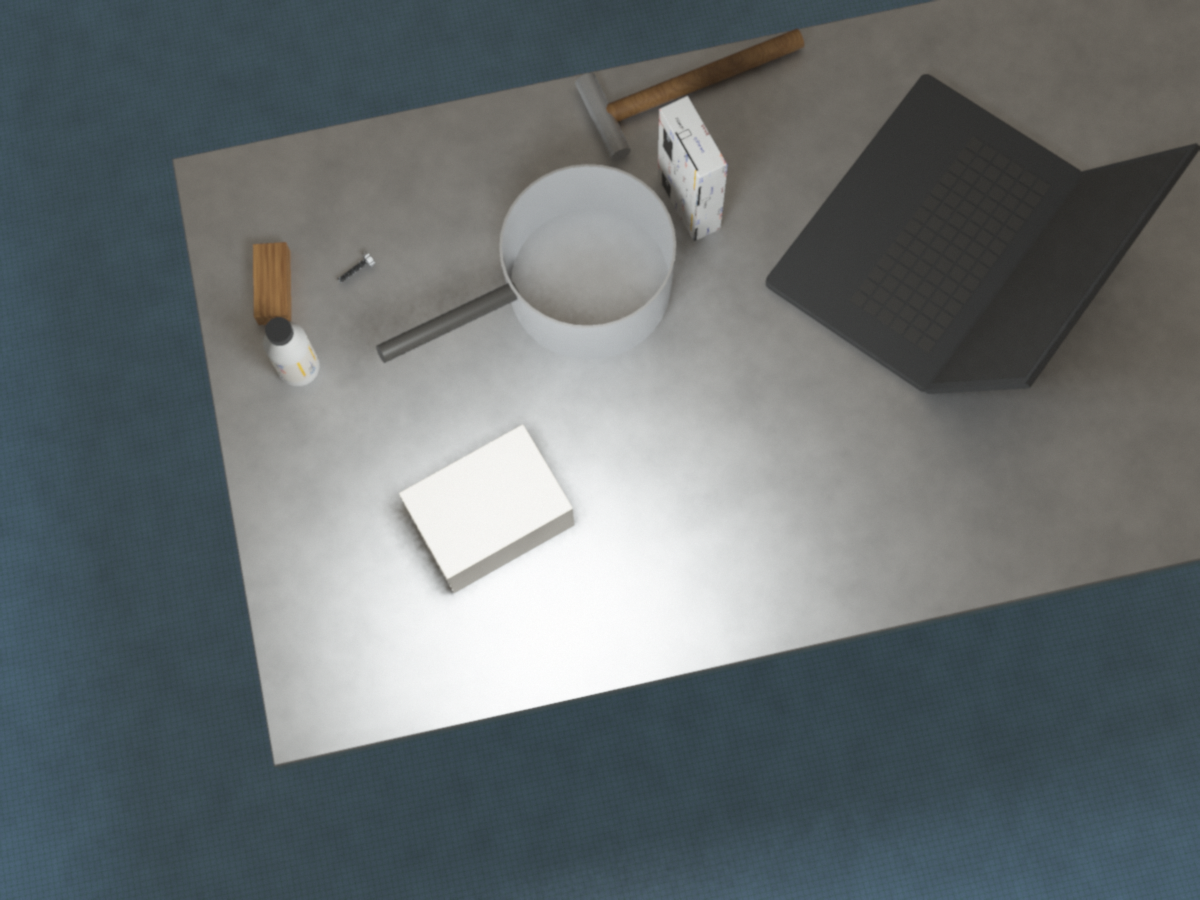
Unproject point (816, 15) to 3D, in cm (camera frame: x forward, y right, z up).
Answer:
(313.3, 37.8, 75.8)

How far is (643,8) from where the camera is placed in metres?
3.143

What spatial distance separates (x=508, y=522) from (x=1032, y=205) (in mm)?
740

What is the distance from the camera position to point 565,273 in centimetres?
214.1

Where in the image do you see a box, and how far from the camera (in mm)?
[488, 508], 1982 mm

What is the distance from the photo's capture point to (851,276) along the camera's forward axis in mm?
2125

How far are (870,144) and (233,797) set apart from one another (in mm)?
1407

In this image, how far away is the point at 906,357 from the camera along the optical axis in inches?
82.47

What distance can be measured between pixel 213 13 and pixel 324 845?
145.5cm

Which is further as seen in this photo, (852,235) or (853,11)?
(853,11)

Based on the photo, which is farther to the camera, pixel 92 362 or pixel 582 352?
pixel 92 362

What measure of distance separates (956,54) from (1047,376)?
428 millimetres

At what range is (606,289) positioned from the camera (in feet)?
7.002

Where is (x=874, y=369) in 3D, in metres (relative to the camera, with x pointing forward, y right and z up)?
(2.104, 0.322, 0.094)

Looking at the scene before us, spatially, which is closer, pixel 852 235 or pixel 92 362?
pixel 852 235

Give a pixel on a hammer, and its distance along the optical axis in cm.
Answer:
(674, 88), 218.5 cm

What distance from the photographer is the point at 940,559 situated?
2039 mm

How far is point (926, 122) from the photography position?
7.148ft

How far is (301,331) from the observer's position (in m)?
2.031
